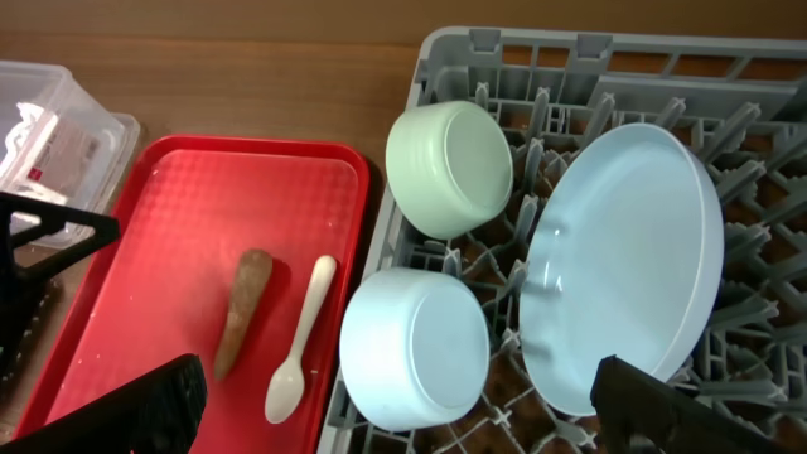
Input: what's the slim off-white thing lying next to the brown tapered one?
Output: a spoon
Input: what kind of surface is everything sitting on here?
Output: It's all on a brown, wood-look tabletop.
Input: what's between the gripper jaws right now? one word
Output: nothing
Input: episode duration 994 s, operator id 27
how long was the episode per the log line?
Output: The episode lasted 994 s.
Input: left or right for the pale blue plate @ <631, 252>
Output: Right.
